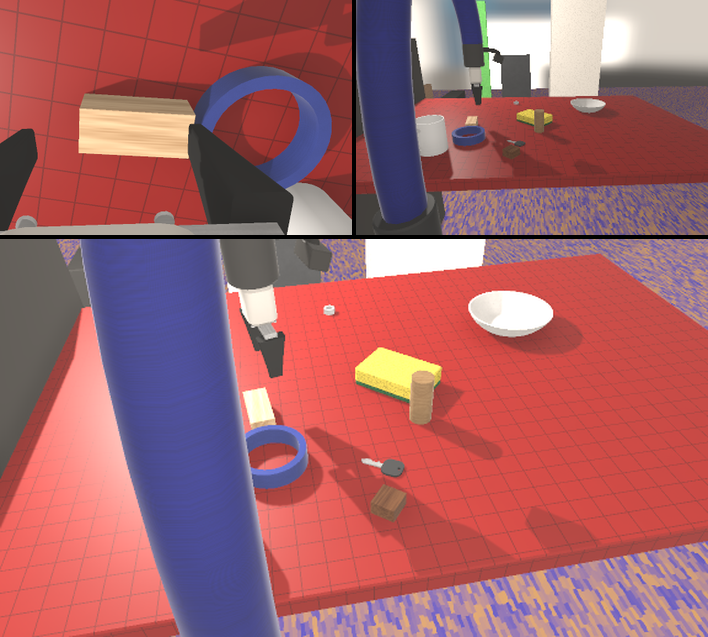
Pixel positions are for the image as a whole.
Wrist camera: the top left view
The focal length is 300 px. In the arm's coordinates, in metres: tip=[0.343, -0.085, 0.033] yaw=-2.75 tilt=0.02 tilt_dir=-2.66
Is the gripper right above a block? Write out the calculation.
Block: at (134, 126)
Going straight down, the gripper lands at: (115, 85)
Error right in the image ≈ 0.013 m
Error up in the image ≈ -0.019 m
Image right, in the arm's axes = (cos(yaw), sin(yaw)) = (cos(-2.75), sin(-2.75)) = (-0.924, -0.382)
Image up, in the arm's axes = (-sin(yaw), cos(yaw)) = (0.382, -0.924)
Move = error right × image right + error up × image up = 0.013 × (-0.924, -0.382) + (-0.019) × (0.382, -0.924) = (-0.019, 0.013) m
Target = tip + move = (0.343, -0.085) + (-0.019, 0.013) = (0.324, -0.072) m
Length of the move = √((-0.019)² + 0.013²) = 0.023 m
Lined up (within 0.02 m)? 0.023 ≥ 0.02, so no
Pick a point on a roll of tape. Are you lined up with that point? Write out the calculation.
Roll of tape: at (309, 123)
Going straight down, the gripper lands at: (115, 85)
Error right in the image ≈ 0.141 m
Error up in the image ≈ -0.030 m
Image right, in the arm's axes = (cos(yaw), sin(yaw)) = (cos(-2.75), sin(-2.75)) = (-0.924, -0.382)
Image up, in the arm's axes = (-sin(yaw), cos(yaw)) = (0.382, -0.924)
Move = error right × image right + error up × image up = 0.141 × (-0.924, -0.382) + (-0.030) × (0.382, -0.924) = (-0.142, -0.026) m
Target = tip + move = (0.343, -0.085) + (-0.142, -0.026) = (0.201, -0.111) m
Length of the move = √((-0.142)² + (-0.026)²) = 0.144 m
Lined up (within 0.02 m)? 0.144 ≥ 0.02, so no
